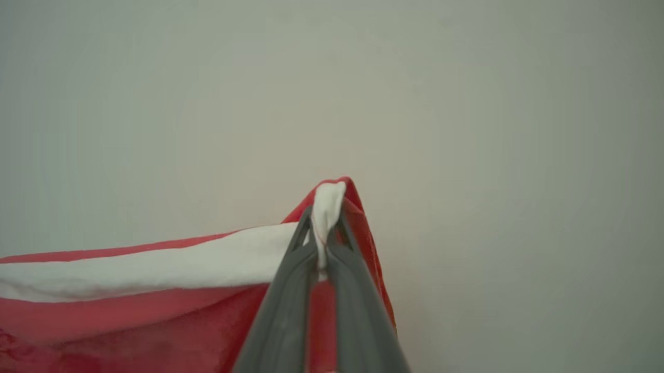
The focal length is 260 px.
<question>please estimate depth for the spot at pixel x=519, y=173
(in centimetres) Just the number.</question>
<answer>24.0</answer>
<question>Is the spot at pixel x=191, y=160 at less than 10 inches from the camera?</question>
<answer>no</answer>
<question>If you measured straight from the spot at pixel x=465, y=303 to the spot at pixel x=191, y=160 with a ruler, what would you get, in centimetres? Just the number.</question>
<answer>43.5</answer>
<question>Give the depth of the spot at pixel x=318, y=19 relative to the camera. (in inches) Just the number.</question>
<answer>12.5</answer>
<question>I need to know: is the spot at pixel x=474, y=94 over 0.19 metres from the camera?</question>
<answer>yes</answer>
